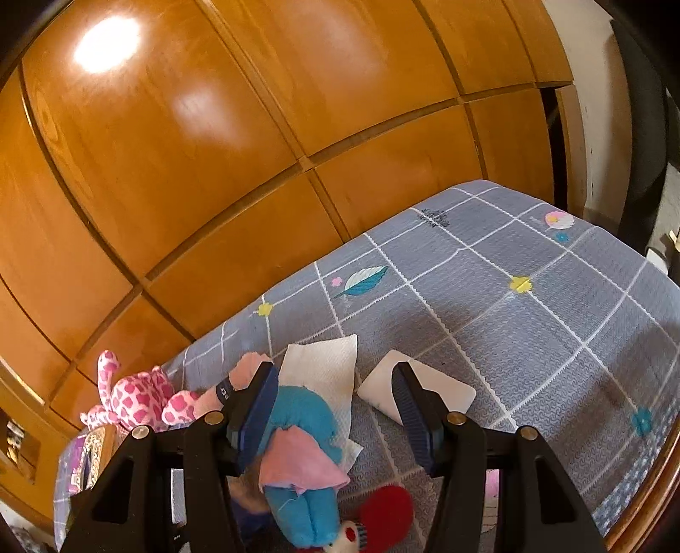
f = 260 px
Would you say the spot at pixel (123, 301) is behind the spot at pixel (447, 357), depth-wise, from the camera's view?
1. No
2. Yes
2. Yes
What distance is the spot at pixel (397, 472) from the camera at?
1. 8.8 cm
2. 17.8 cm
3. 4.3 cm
2. 17.8 cm
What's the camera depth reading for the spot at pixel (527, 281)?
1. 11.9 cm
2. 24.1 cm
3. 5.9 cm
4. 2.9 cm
2. 24.1 cm
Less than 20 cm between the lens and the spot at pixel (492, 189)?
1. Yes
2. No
2. No
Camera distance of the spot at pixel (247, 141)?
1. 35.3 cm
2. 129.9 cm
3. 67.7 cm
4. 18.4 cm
1. 35.3 cm
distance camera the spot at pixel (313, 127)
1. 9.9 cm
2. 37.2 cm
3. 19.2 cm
2. 37.2 cm
